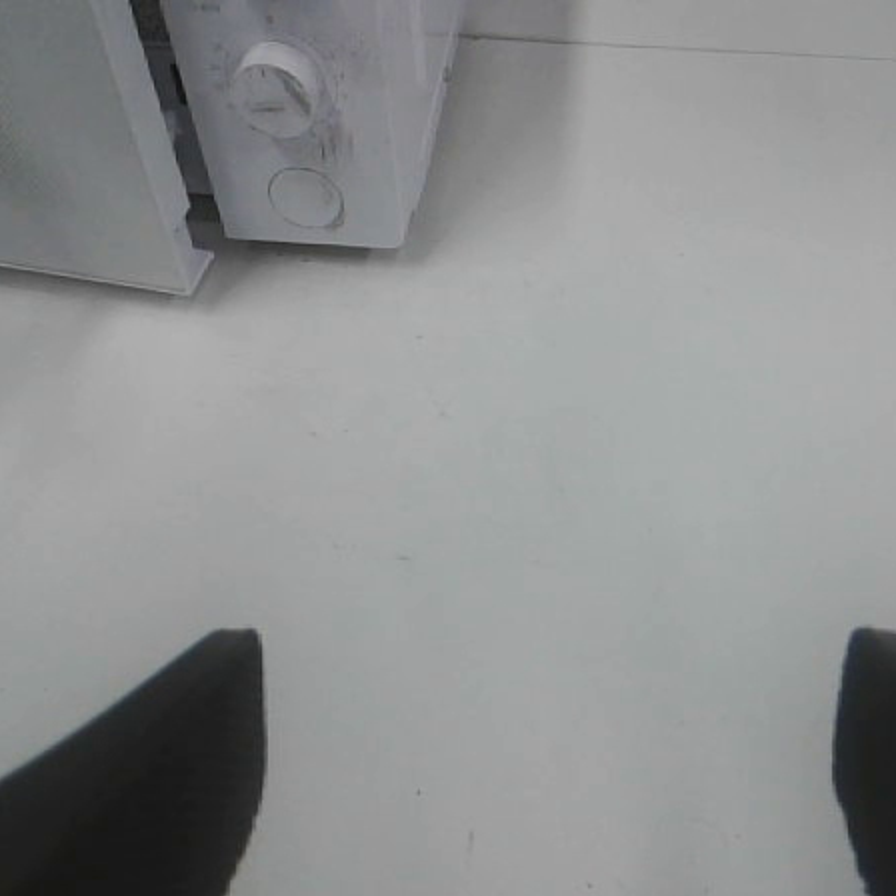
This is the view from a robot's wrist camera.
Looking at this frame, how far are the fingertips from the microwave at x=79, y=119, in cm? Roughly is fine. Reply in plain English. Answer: approx 43 centimetres
